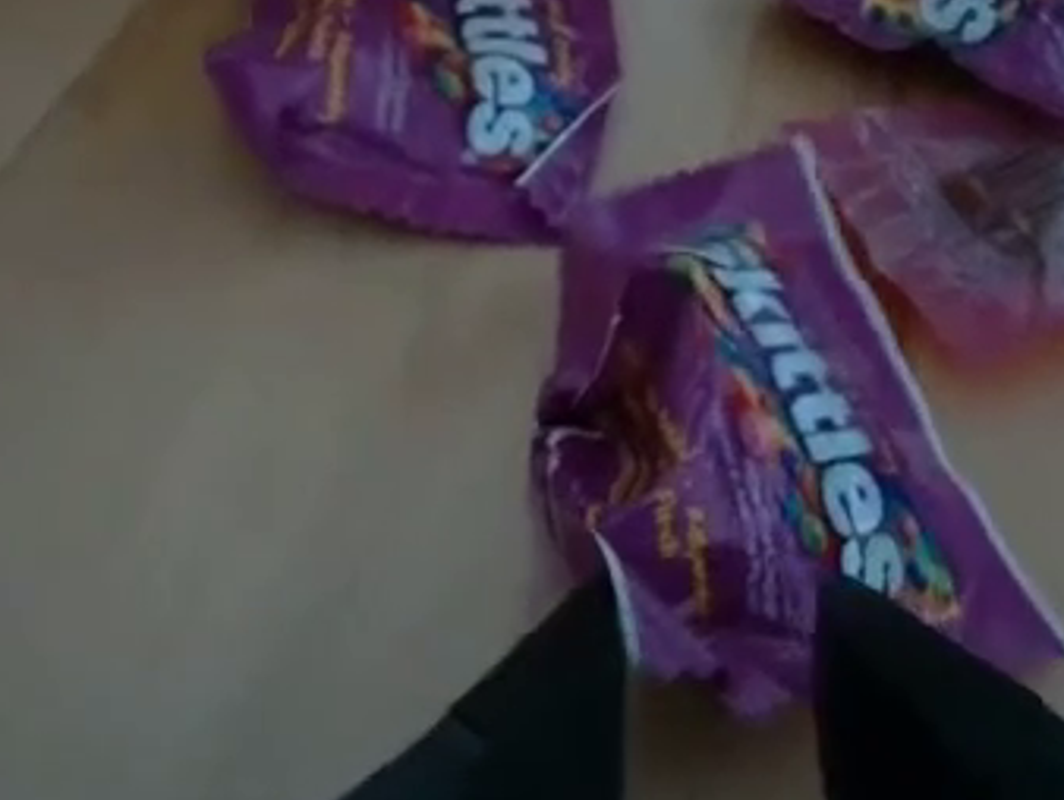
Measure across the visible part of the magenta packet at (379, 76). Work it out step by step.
Physical span ≈ 6.4 cm
Opposite edges: (217, 91), (615, 55)
Span in pixels = √((615 - 217)² + (91 - 55)²) = 400 px
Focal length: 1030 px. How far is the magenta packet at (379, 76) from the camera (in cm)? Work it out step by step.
Distance from the camera = focal length · physical span / span in pixels = 1030 · 6.4 / 400 = 16.5 cm
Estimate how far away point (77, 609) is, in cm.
11.3
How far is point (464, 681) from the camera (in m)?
0.115
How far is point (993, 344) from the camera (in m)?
0.154
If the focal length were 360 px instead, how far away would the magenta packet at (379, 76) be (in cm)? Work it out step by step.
Distance from the camera = focal length · physical span / span in pixels = 360 · 6.4 / 400 = 5.8 cm
